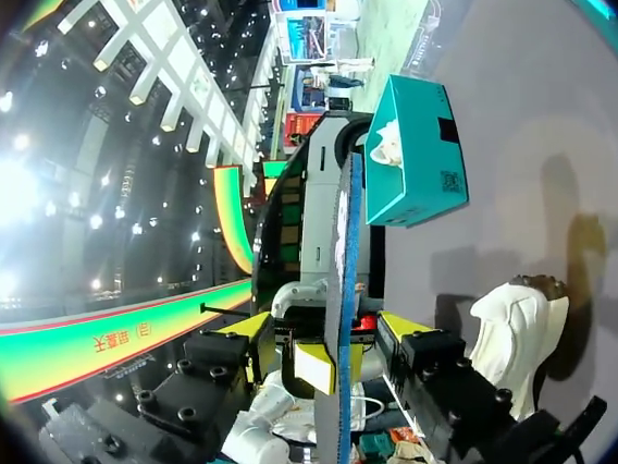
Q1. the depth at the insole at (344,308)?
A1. Around 0.3 ft.

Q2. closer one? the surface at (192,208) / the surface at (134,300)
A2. The surface at (134,300) is closest.

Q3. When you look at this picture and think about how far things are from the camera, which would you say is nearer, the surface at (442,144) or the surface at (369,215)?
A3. The surface at (442,144) is closest.

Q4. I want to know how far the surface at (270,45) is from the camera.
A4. About 22.6 ft.

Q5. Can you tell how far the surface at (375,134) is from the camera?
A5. The camera is 2.2 ft from the surface at (375,134).

